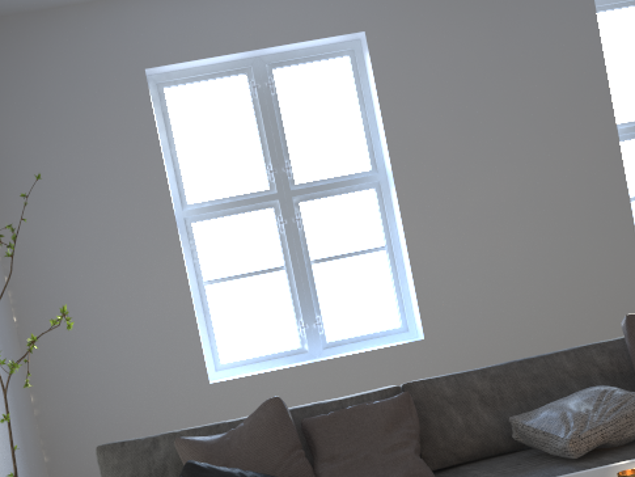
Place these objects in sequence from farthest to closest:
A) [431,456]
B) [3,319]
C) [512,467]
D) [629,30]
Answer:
[629,30], [3,319], [431,456], [512,467]

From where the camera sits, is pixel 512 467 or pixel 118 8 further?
pixel 118 8

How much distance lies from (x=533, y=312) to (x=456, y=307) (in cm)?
44

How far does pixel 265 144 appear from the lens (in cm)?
658

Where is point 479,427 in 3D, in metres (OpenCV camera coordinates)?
(0.57, 0.66, 4.03)

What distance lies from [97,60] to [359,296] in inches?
75.2

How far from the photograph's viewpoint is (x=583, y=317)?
21.2ft

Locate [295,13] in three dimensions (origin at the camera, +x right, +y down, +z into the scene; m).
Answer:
(-0.12, -1.20, 6.39)

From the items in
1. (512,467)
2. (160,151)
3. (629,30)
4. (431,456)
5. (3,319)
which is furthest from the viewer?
(629,30)

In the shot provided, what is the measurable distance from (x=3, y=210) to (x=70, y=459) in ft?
4.46

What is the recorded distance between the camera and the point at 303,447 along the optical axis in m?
3.98

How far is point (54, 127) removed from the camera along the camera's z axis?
6.25 m

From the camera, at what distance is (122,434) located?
6217 millimetres

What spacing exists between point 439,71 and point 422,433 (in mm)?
2898

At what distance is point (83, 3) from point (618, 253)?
321cm

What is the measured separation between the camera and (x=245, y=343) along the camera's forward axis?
21.5 ft

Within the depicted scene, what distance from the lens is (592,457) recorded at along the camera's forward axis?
360cm

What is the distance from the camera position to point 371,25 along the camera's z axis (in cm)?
643

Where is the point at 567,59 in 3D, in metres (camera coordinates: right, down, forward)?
(1.40, -0.99, 6.52)

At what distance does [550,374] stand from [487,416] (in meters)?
0.28

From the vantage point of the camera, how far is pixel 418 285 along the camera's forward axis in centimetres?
640

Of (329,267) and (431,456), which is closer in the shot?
(431,456)

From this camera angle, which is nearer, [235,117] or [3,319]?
[3,319]
